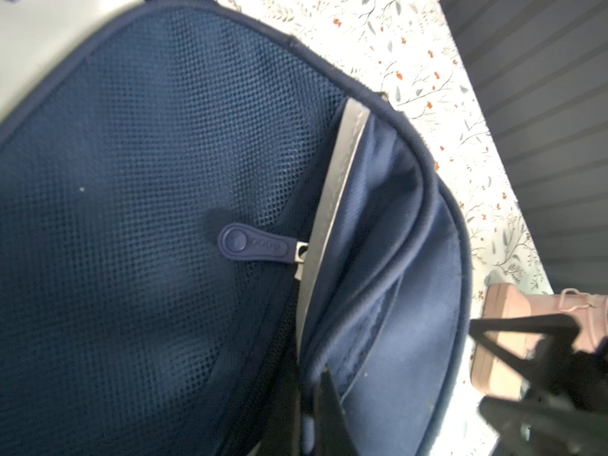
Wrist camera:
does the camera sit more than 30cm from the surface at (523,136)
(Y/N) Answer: Y.
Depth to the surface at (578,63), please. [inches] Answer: Roughly 17.5in.
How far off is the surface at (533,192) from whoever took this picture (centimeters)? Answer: Roughly 55.1cm.
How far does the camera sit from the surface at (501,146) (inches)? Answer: Roughly 22.5in.
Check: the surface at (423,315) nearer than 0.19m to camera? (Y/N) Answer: Y.
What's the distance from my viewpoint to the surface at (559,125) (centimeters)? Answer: Roughly 48.8cm.
